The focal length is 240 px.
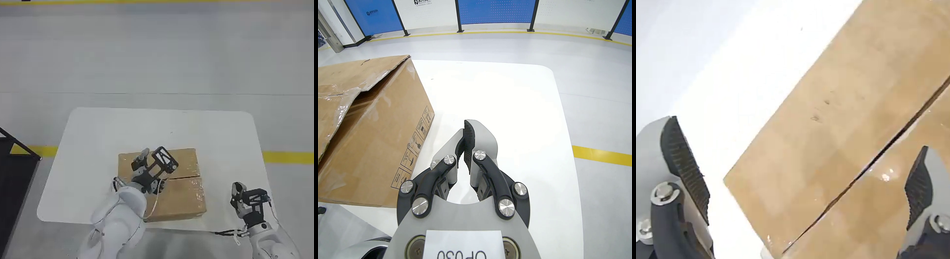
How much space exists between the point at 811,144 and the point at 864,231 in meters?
0.098

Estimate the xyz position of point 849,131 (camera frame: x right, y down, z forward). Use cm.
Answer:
(5.6, 0.2, 23.9)

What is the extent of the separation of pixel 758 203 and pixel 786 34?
1.167 feet

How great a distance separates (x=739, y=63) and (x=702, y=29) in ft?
4.131

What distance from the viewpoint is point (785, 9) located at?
495mm

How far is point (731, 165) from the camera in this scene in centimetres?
50.7

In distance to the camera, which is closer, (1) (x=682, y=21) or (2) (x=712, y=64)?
(2) (x=712, y=64)

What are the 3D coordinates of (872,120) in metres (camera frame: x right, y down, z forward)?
(0.077, -0.009, 0.230)

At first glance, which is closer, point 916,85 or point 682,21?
point 916,85

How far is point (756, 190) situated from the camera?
10.76 inches

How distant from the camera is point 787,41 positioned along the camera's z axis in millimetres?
483

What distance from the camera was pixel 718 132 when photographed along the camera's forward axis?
1.761 ft

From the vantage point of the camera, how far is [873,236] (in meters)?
0.208

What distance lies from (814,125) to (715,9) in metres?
1.598

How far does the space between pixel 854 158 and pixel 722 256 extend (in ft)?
1.314

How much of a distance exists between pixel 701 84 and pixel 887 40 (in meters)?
0.473

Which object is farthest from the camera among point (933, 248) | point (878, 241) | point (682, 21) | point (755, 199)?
point (682, 21)

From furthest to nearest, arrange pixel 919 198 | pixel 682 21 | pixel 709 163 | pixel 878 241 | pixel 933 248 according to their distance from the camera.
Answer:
1. pixel 682 21
2. pixel 709 163
3. pixel 878 241
4. pixel 919 198
5. pixel 933 248

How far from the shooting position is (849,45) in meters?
0.255

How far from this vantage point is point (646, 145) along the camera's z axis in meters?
0.093

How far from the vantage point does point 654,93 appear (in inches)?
68.18

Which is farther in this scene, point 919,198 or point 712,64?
point 712,64

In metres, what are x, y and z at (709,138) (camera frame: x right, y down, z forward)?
(-0.194, 0.021, 0.547)
